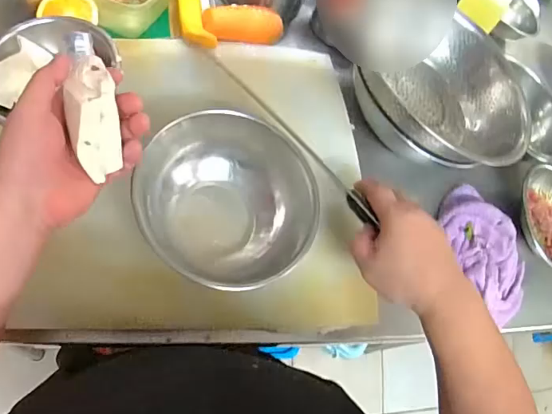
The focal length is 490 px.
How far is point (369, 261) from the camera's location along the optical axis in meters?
0.449

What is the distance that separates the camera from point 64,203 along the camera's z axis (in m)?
0.336

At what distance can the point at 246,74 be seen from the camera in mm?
550

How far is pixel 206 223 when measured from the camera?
48.0 centimetres

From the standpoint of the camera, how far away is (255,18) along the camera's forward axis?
0.586 meters

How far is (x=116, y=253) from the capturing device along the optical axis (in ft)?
1.666

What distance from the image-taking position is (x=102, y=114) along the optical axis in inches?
13.54
